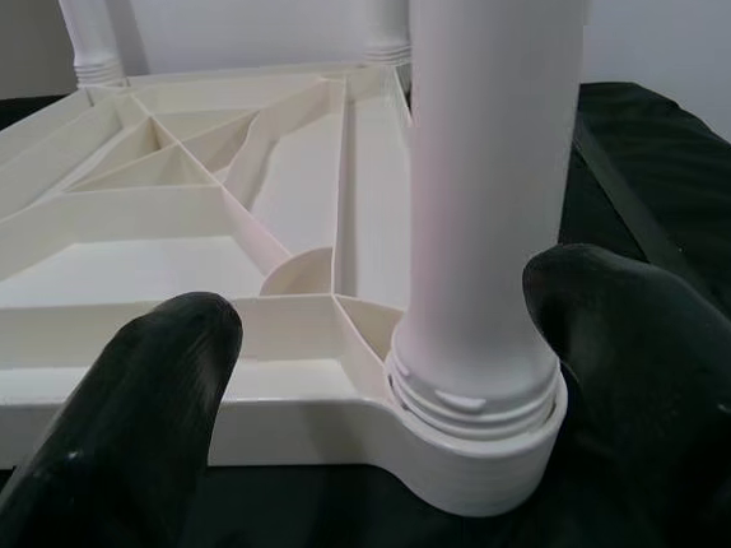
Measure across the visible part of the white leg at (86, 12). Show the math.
Actual span ≈ 4.1 cm
Edges: (65, 18), (106, 7)
Apparent span = √((106 - 65)² + (18 - 7)²) = 42 px
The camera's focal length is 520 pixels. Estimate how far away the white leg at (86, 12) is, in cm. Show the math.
Depth = focal length × actual span / apparent span = 520 × 4.1 / 42 = 50.8 cm
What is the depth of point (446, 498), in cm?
15.0
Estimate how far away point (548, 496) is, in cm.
15.7
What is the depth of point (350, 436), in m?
0.161
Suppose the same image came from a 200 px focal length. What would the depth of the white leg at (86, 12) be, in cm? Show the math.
Depth = focal length × actual span / apparent span = 200 × 4.1 / 42 = 19.5 cm
